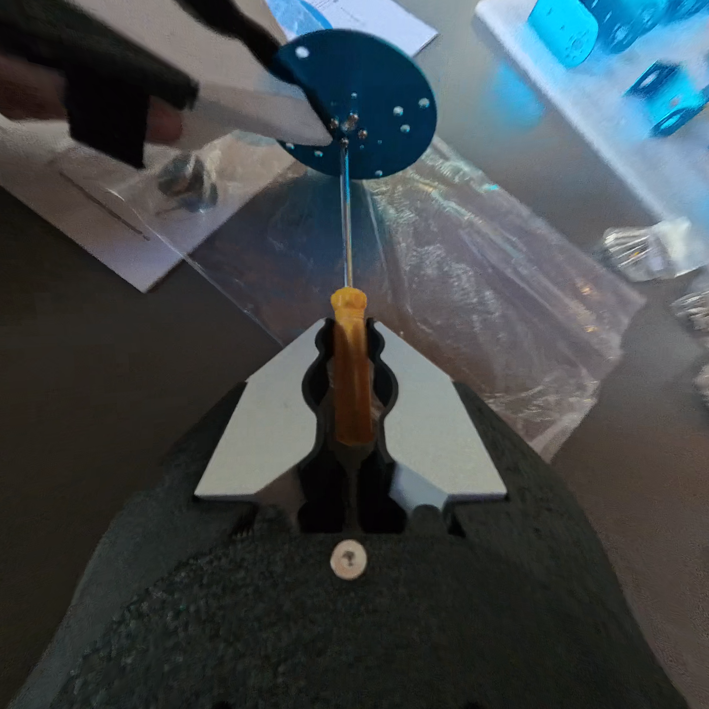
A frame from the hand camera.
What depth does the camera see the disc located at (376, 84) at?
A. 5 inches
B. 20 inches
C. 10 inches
A. 5 inches
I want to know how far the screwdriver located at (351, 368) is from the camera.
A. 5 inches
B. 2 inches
A. 5 inches
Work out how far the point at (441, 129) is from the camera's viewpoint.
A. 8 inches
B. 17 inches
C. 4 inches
A. 8 inches
